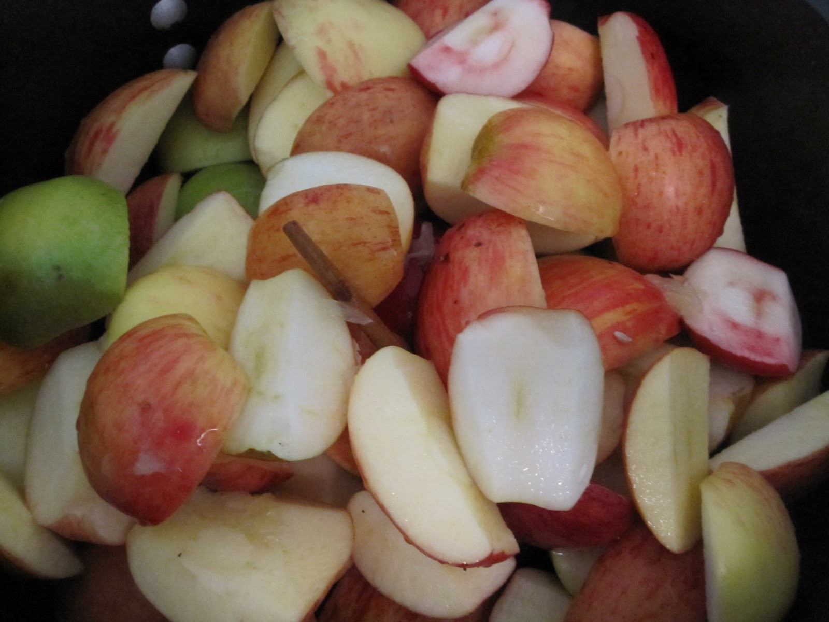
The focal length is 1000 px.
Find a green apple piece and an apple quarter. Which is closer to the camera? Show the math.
Green apple piece: at (200, 142), depth ≈ 38.6 cm
Apple quarter: at (528, 405), depth ≈ 28.5 cm
Comparison: 28.5 < 38.6
Answer: apple quarter
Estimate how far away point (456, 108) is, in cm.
32.6
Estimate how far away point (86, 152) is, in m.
0.351
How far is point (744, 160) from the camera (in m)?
0.358
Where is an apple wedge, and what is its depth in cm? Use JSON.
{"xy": [421, 462], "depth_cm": 28.5}
